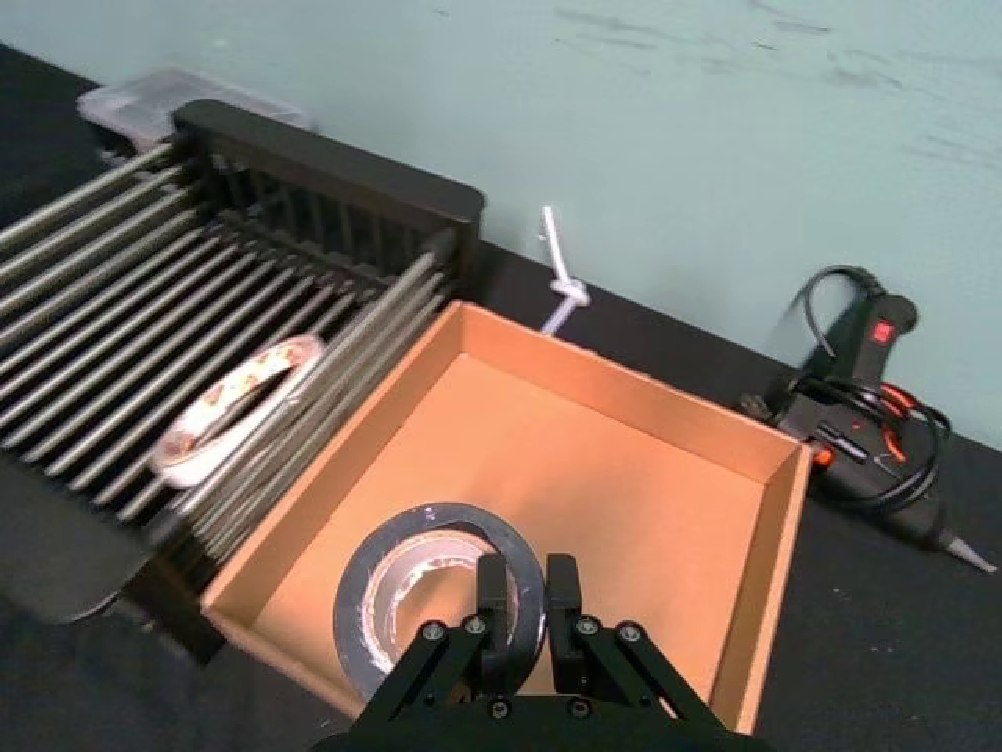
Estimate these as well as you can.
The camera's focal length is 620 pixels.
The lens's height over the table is 27.6 cm.
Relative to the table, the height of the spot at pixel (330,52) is 9.7 cm.
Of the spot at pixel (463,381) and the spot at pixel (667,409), the spot at pixel (463,381) is lower.
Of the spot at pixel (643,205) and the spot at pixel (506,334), the spot at pixel (506,334) is lower.
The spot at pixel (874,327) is 6.6 cm above the table.
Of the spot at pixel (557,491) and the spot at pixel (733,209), the spot at pixel (733,209) is higher.
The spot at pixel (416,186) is 8.9 cm above the table.
